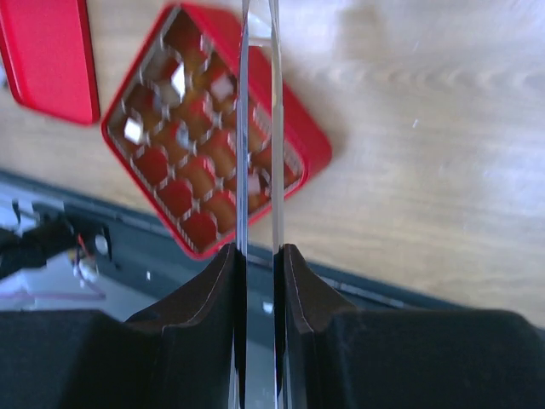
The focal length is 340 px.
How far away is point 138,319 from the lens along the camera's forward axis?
65 mm

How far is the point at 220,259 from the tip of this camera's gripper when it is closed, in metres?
0.03

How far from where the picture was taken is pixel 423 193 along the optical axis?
280 millimetres

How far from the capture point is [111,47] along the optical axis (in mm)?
382

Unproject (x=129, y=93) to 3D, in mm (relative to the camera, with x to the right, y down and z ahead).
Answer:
(-144, -113, 331)

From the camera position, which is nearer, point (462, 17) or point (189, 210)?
point (462, 17)

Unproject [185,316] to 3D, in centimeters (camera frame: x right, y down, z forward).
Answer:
(-1.9, 2.4, 7.2)

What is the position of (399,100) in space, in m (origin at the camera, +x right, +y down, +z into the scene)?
(0.098, -0.084, 0.262)

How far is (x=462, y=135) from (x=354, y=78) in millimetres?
94

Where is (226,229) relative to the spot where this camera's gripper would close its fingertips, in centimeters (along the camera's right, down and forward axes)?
(-4.4, 0.5, 20.5)

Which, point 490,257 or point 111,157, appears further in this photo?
point 111,157

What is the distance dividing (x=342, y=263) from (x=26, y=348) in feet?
1.08

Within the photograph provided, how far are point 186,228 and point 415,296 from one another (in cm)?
24.7

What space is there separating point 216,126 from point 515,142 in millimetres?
248

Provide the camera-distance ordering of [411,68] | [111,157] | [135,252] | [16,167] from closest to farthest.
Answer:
1. [411,68]
2. [111,157]
3. [135,252]
4. [16,167]

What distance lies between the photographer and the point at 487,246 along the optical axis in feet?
0.89

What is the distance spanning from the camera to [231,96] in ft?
0.98

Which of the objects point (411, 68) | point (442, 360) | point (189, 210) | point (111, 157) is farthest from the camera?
point (111, 157)

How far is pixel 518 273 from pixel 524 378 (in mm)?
298

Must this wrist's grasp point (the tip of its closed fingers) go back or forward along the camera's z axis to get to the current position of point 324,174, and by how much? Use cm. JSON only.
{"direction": "forward", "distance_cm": 16.7}

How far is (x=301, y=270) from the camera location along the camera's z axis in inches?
4.23

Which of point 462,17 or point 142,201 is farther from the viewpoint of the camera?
point 142,201

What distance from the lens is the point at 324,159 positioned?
287 millimetres

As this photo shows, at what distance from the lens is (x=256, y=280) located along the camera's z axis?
0.41 metres

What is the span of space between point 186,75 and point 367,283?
267mm

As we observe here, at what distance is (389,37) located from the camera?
0.818 ft

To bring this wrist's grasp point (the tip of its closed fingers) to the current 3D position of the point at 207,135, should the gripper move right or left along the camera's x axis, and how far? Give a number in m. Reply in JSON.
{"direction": "left", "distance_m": 0.060}
